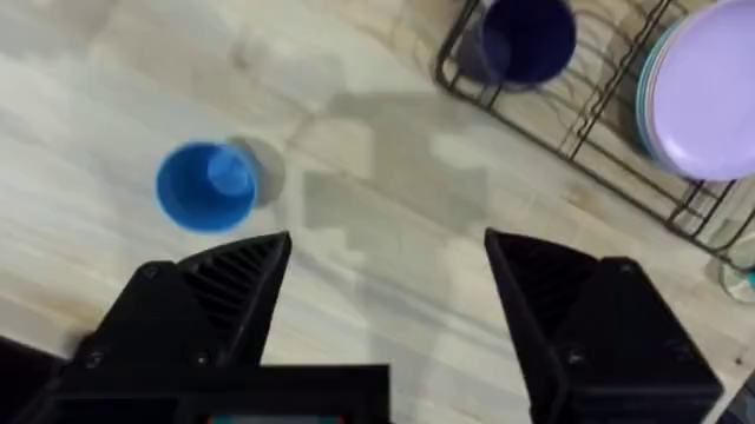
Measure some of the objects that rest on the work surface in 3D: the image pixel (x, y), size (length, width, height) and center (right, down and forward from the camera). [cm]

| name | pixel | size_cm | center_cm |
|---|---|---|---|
| blue plastic cup | [203, 186] | [7.2, 6.3, 9.2] | [-14.8, -2.8, 39.5] |

